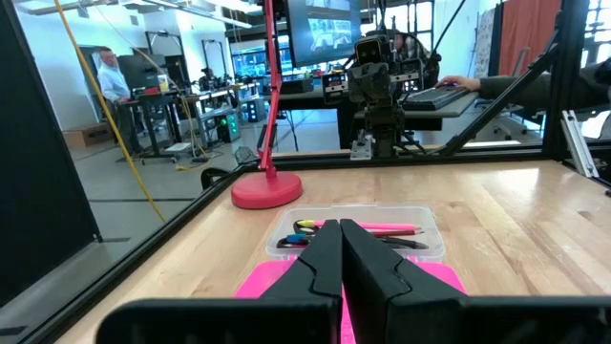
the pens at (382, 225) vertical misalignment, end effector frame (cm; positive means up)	-16.3
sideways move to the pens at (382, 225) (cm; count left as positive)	-9.5
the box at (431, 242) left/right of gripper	right
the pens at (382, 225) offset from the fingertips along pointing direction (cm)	29.3
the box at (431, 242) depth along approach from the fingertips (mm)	255
